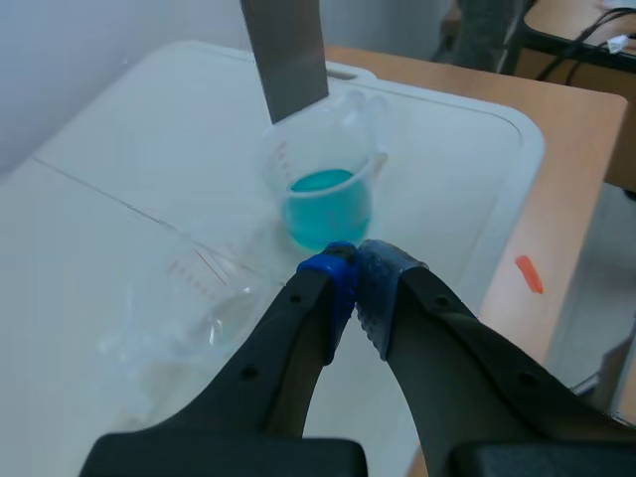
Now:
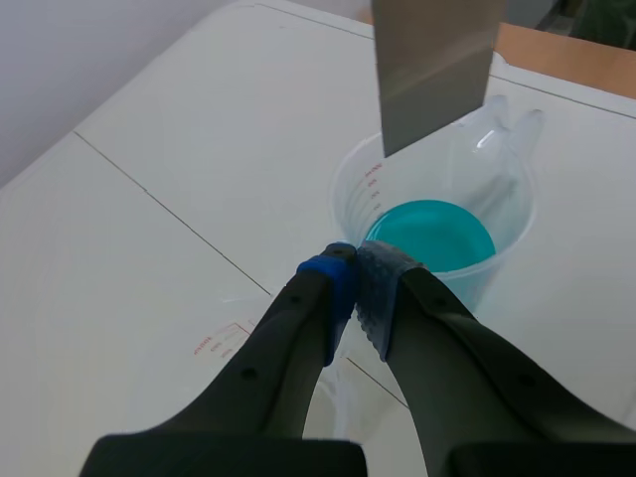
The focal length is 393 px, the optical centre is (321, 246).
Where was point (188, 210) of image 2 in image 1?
[143, 205]
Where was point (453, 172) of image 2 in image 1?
[335, 144]
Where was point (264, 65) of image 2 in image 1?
[194, 92]
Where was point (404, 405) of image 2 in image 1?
hidden
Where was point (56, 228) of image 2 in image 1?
[23, 235]
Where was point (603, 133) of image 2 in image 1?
[439, 117]
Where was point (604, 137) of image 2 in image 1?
[440, 119]
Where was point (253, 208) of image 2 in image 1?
[197, 196]
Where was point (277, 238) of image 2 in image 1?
[218, 215]
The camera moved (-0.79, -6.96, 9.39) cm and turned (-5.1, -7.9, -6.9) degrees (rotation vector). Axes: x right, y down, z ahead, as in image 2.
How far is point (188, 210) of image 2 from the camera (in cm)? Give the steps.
Match in image 1: (143, 205)
Lens distortion: small
With the camera's turn undone = (143, 205) rotated by (5.1, 7.9, 6.9) degrees = (211, 155)
Disparity in y = 155 - 210 = -55 px
Pixels from centre = 155 - 246 = -91 px
Depth = (focal length * move down - pixels from centre * move ahead) / disparity = (393 * (-6.96) - (-91) * 9.39) / (-55) = (-2735.28 - (-854.49)) / (-55) = -1880.79 / (-55) = 34.2 cm
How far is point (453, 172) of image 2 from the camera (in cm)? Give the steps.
Match in image 1: (335, 144)
Lens distortion: small
With the camera's turn undone = (335, 144) rotated by (5.1, 7.9, 6.9) degrees = (406, 110)
Disparity in y = 110 - 172 = -62 px
Pixels from centre = 110 - 246 = -136 px
Depth = (focal length * move down - pixels from centre * move ahead) / disparity = (393 * (-6.96) - (-136) * 9.39) / (-62) = (-2735.28 - (-1277.04)) / (-62) = -1458.24 / (-62) = 23.5 cm
